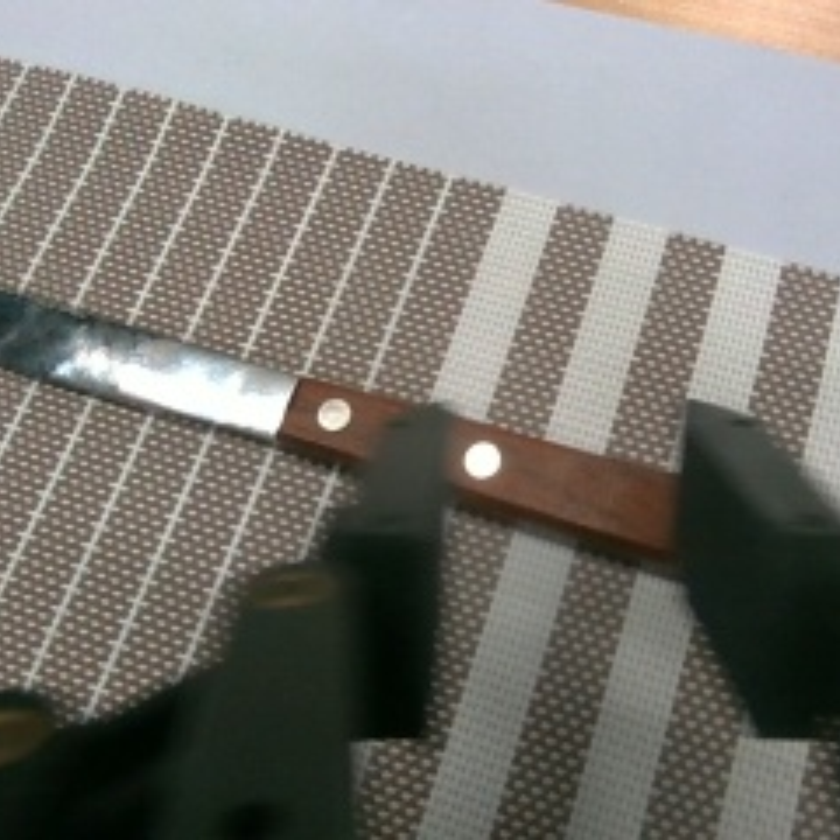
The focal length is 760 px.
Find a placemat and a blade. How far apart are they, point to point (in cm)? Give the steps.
Placemat: at (15, 533), depth ≈ 13.9 cm
Blade: at (64, 348), depth ≈ 14.8 cm
Offset in the image plane ≈ 3.5 cm
Depth offset = 14.8 - 13.9 = 0.9 cm
Total distance = √(offset in the image plane² + depth offset²) = √(3.5² + 0.9²) = 3.6 cm
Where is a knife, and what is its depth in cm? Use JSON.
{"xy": [526, 481], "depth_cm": 12.8}
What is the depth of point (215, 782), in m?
0.049
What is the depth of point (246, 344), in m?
0.148
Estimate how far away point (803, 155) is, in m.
0.156
